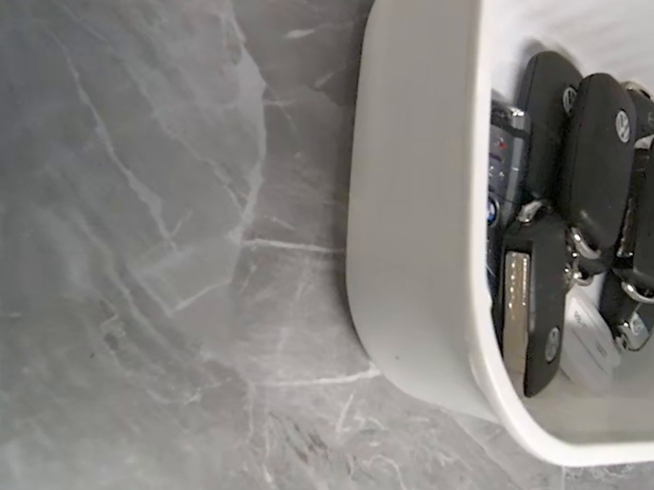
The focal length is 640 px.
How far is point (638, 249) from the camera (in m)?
0.278
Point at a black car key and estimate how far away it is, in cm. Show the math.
Location: (549, 84)
Edge pixels: (524, 186), (559, 53)
Apparent span = √((559 - 524)² + (186 - 53)²) = 138 px
True span ≈ 5.9 cm
Distance = focal length · true span / apparent span = 640 · 5.9 / 138 = 27.4 cm
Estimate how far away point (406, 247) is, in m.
0.171
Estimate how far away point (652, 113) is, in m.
0.311
